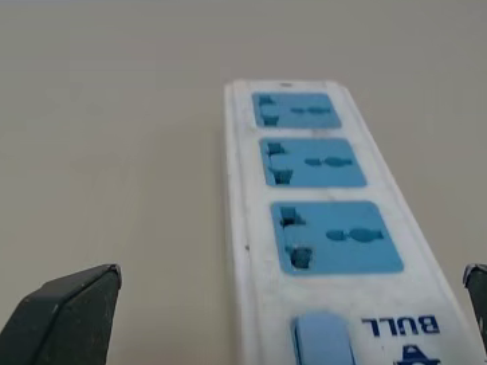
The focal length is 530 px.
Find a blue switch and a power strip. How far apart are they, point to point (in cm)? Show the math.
Blue switch: at (323, 348), depth ≈ 11.3 cm
Power strip: at (329, 293), depth ≈ 12.9 cm
Offset across the image ≈ 1.1 cm
Depth offset = 12.9 - 11.3 = 1.6 cm
Total distance = √(offset across the image² + depth offset²) = √(1.1² + 1.6²) = 1.9 cm
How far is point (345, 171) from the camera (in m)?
0.175
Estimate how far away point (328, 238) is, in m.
0.146
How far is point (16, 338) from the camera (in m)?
0.068
